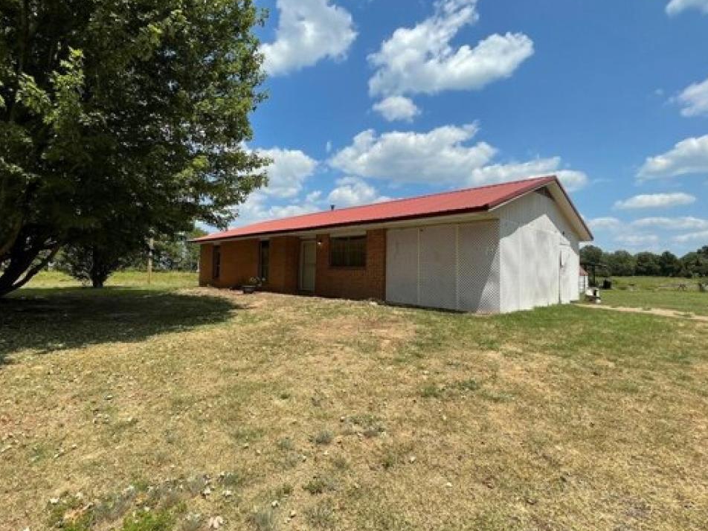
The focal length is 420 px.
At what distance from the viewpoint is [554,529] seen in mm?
2926

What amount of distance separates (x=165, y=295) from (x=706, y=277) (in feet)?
206

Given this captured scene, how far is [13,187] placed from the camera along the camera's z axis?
23.9 ft

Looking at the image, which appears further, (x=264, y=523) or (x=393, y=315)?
(x=393, y=315)

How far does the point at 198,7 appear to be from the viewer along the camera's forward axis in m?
8.52

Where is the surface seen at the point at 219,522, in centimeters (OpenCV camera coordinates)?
(-94, 178, 292)

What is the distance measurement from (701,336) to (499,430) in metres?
7.83

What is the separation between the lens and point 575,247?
58.3ft

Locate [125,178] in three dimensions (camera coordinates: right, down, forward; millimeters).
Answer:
(-4552, -1721, 8022)

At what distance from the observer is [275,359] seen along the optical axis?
6571 mm

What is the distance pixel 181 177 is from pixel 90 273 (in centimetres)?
1697

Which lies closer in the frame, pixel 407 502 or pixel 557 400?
pixel 407 502

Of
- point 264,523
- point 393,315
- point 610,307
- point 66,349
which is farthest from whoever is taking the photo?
point 610,307

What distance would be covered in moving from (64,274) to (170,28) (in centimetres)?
3117

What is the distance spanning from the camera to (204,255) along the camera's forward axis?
23.5 meters

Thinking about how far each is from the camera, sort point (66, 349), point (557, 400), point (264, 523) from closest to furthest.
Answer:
point (264, 523), point (557, 400), point (66, 349)

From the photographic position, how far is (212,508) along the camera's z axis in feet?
10.1

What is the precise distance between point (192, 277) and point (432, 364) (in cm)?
3255

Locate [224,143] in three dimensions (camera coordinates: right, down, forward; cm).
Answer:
(-338, -317, 1062)

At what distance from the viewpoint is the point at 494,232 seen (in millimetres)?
11565

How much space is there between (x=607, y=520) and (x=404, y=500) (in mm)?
1358

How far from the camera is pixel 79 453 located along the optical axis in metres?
3.79
